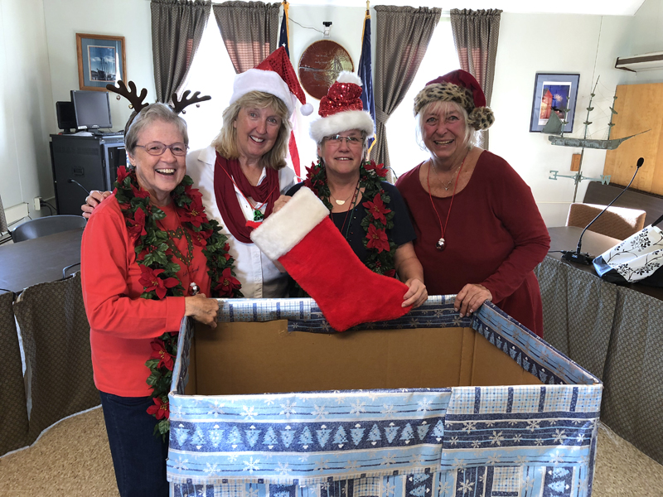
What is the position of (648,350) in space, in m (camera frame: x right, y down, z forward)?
(1.45, 0.47, 2.15)

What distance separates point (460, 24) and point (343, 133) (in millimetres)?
4862

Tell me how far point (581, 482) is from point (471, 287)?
1.59 ft

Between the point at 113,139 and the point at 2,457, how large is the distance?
130 inches

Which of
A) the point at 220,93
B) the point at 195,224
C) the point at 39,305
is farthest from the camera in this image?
the point at 220,93

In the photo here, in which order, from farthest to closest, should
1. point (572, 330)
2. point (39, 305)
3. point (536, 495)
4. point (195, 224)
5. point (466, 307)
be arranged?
point (572, 330) → point (39, 305) → point (195, 224) → point (466, 307) → point (536, 495)

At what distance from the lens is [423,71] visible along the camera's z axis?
19.4 feet

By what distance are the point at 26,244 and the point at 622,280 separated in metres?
3.07

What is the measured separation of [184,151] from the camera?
130 centimetres

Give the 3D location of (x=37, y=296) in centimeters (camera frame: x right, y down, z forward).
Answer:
(-128, 21, 206)

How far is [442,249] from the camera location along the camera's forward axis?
5.02ft

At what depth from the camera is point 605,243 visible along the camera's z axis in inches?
119

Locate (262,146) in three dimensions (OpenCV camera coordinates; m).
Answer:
(-0.24, -0.35, 1.61)

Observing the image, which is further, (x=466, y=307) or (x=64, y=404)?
(x=64, y=404)

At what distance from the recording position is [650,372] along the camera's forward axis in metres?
2.15

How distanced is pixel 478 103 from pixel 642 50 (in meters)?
5.53

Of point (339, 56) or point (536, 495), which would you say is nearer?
point (536, 495)

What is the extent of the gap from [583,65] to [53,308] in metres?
6.34

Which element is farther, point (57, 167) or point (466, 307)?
point (57, 167)

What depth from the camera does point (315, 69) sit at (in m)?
5.52

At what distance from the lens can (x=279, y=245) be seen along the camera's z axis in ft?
3.41

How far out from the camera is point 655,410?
214cm

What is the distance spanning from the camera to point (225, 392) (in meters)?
1.10
